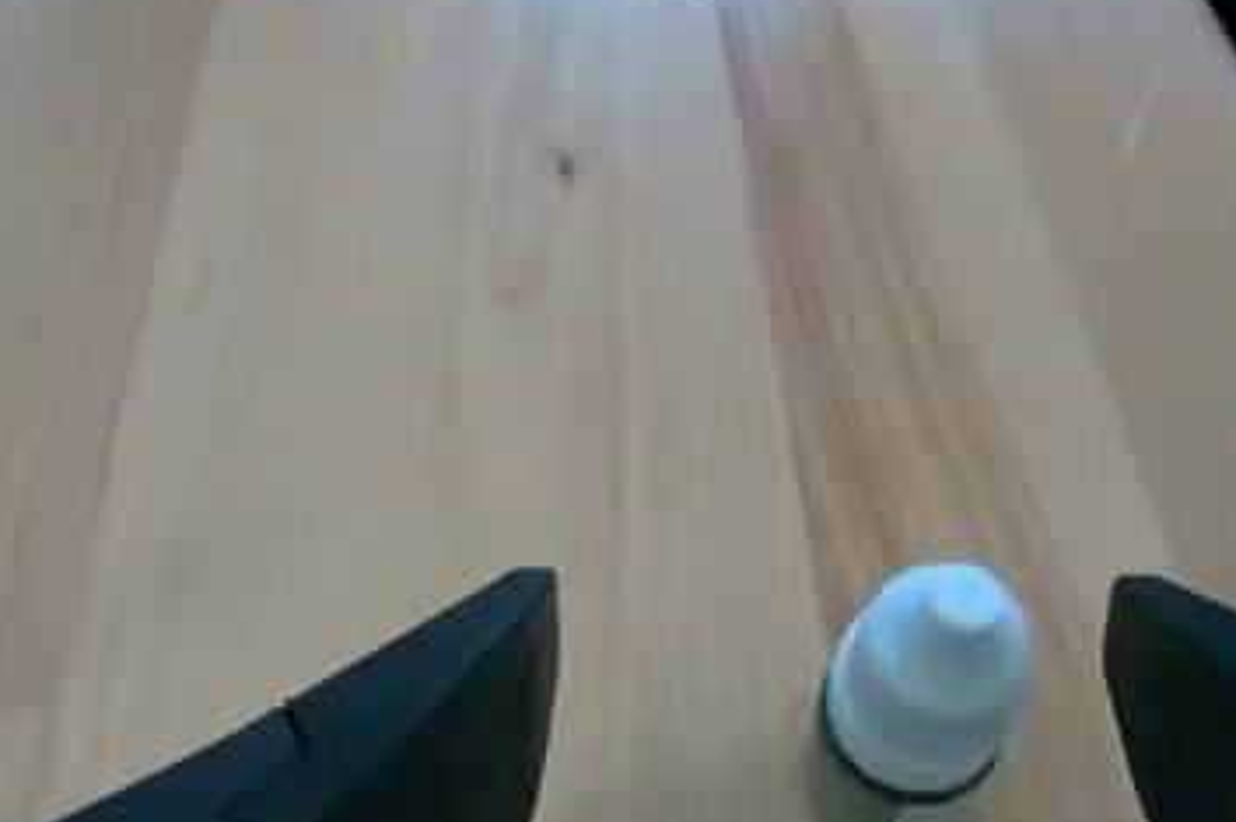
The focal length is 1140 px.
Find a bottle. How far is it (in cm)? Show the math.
Location: (926, 711)
Edge pixels: (837, 643), (1001, 757)
Apparent size = sqrt((1001 - 837)^2 + (757 - 643)^2) = 200 px
True size: about 1.8 cm
Depth = focal length * true size / apparent size = 1140 * 1.8 / 200 = 10.3 cm
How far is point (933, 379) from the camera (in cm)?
16.5
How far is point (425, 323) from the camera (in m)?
0.170
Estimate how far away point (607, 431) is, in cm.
16.0
